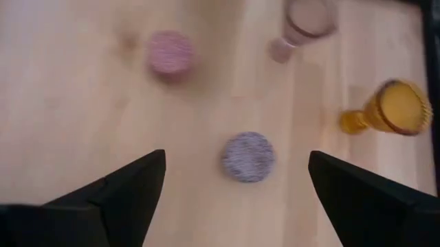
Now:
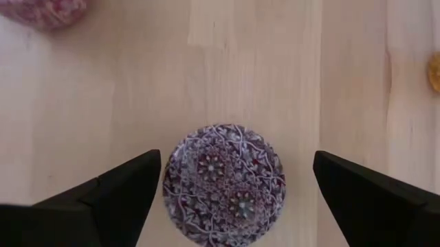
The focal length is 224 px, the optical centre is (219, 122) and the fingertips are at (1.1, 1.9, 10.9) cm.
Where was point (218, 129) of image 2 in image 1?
[248, 133]
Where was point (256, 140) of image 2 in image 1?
[264, 139]
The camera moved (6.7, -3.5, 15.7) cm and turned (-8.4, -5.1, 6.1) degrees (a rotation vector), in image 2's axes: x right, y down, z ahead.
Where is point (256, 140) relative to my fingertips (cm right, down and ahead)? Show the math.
In image 1: (264, 139)
Lens distortion: small
Corrected for the turn = (264, 139) rotated by (8.4, 5.1, -6.1) degrees = (285, 100)
Parallax in y = 100 − 140 = -40 px
Pixels from centre = 100 − 122 = -22 px
Depth = (focal length × move down − pixels from centre × move ahead) / parallax = (224 × (-3.5) − (-22) × 15.7) / (-40) = (-784 − (-345.4)) / (-40) = -438.6 / (-40) = 11.0 cm
Right of the camera = (x − centre x) × depth / focal length = (256 − 219) × 11.0 / 224 = 1.8 cm
Down from the camera = (y − centre y) × depth / focal length = (140 − 122) × 11.0 / 224 = 0.9 cm
Offset = (right, down, depth) − fingertips = (1.8, 0.9, 11.0) − (1.1, 1.9, 10.9) = (0.7, -1.0, 0.1) cm
Between the fingers? yes
